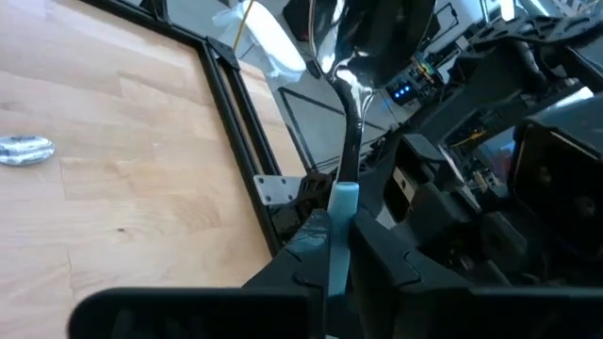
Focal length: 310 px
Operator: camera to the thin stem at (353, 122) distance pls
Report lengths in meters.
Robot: 0.11 m.
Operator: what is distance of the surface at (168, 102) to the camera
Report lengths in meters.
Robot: 0.44 m.
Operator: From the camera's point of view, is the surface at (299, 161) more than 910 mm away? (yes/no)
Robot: No.
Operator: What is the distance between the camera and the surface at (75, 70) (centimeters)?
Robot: 35 cm.
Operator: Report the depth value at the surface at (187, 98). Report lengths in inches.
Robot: 19 in.
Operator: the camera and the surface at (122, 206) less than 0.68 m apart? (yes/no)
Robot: Yes.
